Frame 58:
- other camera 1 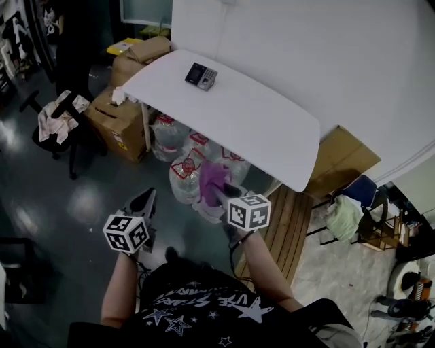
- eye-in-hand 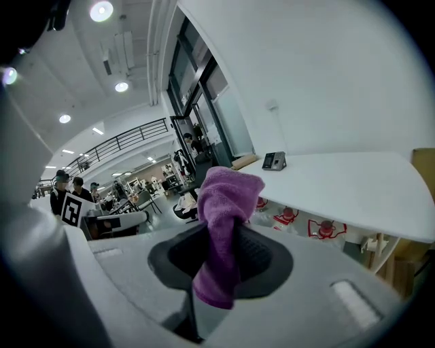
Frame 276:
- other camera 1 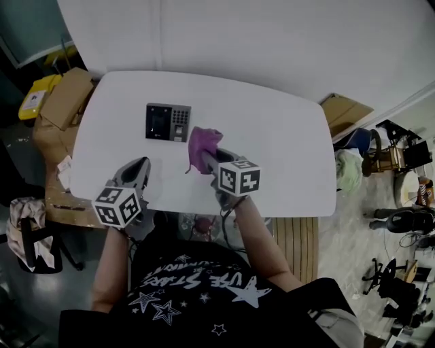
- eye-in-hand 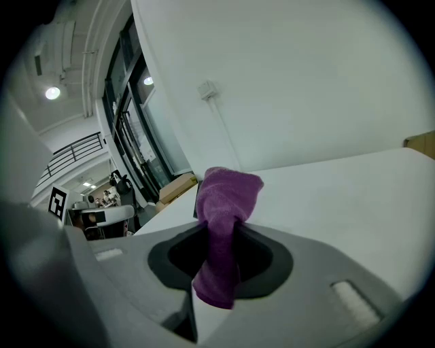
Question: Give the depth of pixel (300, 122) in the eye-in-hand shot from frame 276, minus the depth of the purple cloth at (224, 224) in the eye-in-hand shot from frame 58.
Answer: 264 mm.

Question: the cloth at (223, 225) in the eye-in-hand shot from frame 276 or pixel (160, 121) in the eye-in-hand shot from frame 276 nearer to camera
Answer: The cloth at (223, 225) in the eye-in-hand shot from frame 276.

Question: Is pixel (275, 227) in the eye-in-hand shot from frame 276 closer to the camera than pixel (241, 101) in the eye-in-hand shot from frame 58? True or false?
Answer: True.

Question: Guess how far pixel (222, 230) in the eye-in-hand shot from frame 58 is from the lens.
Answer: About 87 mm.

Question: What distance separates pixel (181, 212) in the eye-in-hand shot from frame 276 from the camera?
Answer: About 428 mm.

